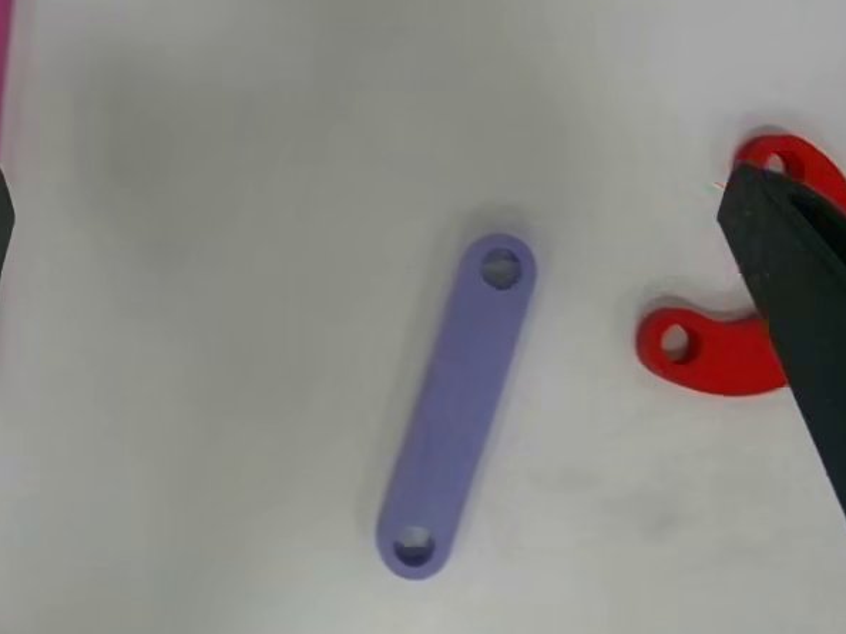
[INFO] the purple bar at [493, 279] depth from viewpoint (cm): 23
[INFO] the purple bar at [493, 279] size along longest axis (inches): 3
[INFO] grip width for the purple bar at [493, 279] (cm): 2
